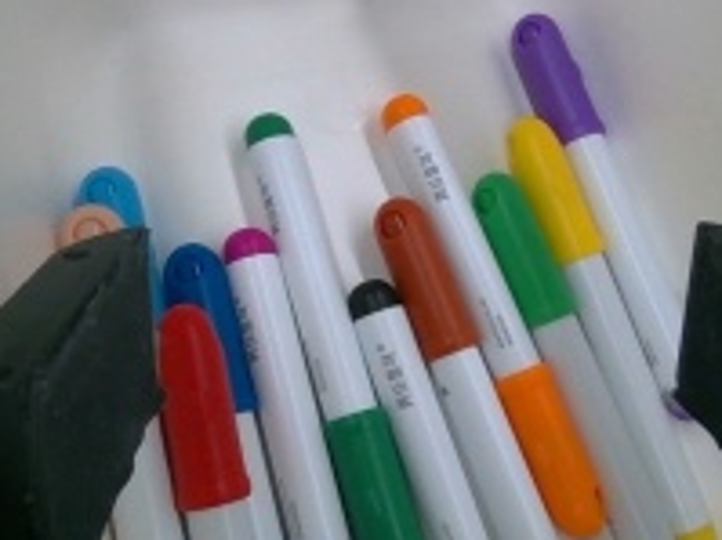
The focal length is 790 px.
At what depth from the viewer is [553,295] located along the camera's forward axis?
0.223m

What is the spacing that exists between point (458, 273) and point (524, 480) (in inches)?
2.24

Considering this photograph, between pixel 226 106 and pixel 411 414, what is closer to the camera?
pixel 411 414

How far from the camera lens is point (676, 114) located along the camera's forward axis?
0.718ft

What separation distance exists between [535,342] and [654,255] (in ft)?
0.158

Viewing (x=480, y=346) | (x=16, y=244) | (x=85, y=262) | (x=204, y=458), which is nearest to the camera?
(x=85, y=262)

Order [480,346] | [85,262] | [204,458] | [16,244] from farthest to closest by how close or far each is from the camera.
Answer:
[480,346] > [204,458] > [16,244] > [85,262]

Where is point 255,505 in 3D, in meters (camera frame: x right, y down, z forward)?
(-0.025, 0.056, 0.193)

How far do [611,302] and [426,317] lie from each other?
2.16 inches

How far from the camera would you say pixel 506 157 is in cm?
24.5

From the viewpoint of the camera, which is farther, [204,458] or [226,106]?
[226,106]

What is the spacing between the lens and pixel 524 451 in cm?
21.3

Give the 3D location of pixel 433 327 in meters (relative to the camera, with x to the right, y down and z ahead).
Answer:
(0.019, 0.015, 0.214)

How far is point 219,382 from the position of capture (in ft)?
0.645

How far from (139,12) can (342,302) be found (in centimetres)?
9.8

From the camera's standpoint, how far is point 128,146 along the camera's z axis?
8.61 inches

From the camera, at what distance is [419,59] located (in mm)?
245

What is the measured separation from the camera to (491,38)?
0.247m

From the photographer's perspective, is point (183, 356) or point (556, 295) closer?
point (183, 356)

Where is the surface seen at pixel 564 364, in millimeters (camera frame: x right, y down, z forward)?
(56, 26, 220)

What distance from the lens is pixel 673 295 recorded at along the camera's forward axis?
233 mm

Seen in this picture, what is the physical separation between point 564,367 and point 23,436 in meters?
0.177

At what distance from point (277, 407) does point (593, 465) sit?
87 millimetres
